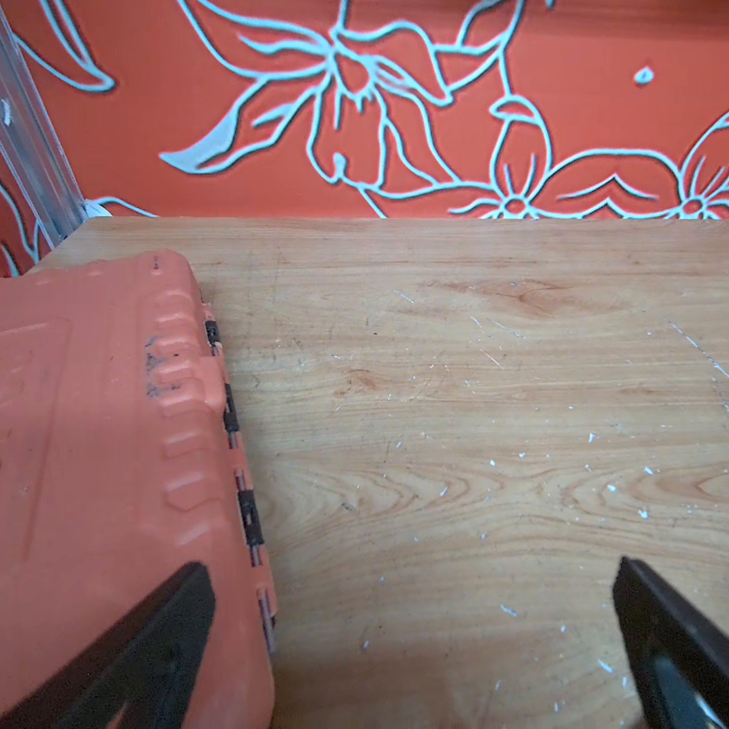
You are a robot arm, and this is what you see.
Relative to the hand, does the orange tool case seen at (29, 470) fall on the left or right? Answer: Easy: left.
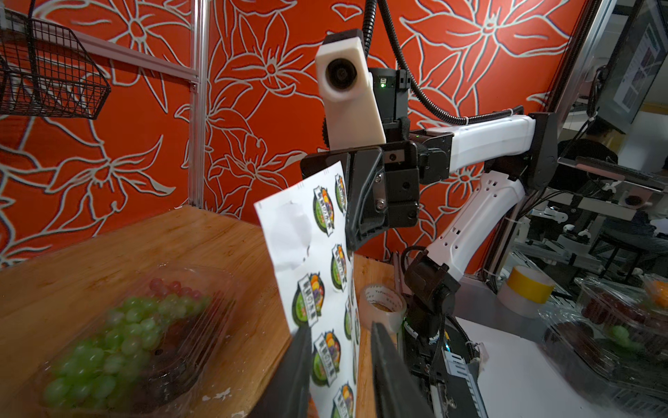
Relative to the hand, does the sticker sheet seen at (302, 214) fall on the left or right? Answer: Easy: left.
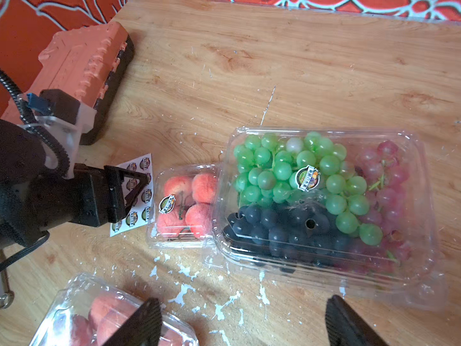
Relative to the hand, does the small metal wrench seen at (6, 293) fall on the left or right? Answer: Easy: left.
